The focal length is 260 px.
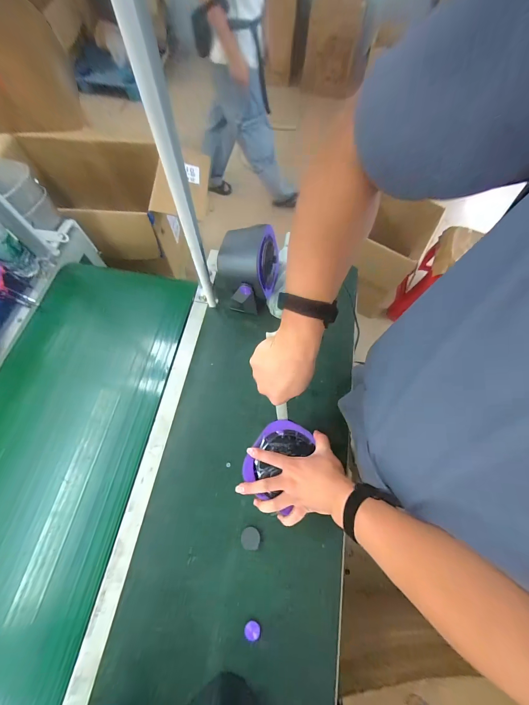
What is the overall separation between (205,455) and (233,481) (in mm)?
80

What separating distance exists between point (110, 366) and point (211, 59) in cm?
143.6

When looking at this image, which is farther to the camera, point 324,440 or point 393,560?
point 324,440

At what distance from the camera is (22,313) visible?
672 millimetres

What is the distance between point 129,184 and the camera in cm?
112.6

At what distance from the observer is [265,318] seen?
0.694 meters

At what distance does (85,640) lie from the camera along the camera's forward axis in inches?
18.26

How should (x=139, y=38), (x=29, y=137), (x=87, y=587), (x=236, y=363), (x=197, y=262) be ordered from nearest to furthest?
1. (x=139, y=38)
2. (x=197, y=262)
3. (x=236, y=363)
4. (x=87, y=587)
5. (x=29, y=137)

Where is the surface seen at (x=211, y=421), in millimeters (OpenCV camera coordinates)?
(-119, 156, 592)

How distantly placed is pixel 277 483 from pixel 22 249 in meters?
0.832

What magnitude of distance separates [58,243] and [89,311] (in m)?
0.207

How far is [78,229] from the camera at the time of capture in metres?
0.803

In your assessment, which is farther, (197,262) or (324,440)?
(197,262)

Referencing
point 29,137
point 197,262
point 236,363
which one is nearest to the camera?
point 197,262

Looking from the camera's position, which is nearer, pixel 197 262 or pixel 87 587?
pixel 197 262

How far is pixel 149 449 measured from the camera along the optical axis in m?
0.568

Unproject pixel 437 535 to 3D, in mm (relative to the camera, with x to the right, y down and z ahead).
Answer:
(184, 195, 280)

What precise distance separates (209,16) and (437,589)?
5.746 ft

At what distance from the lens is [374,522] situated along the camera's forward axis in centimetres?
31.8

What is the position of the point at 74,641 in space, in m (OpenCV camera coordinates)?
(-0.492, 0.749, 0.680)

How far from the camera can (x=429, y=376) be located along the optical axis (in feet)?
0.778

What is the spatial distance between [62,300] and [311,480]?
776 mm

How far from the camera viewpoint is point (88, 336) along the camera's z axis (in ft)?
2.599
